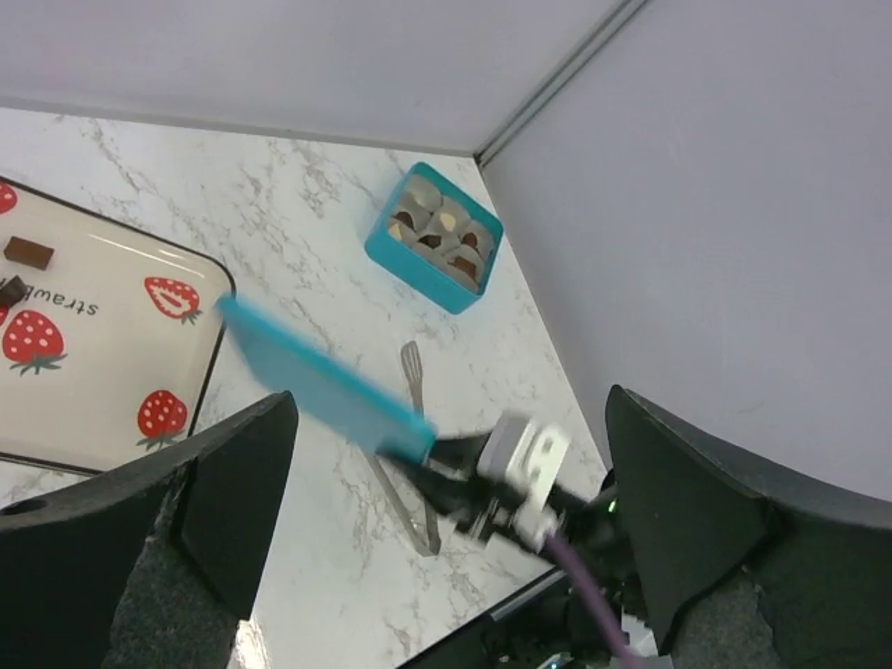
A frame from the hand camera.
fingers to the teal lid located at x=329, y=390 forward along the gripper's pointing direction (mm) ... 138
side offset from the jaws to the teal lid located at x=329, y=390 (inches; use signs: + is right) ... -3.4
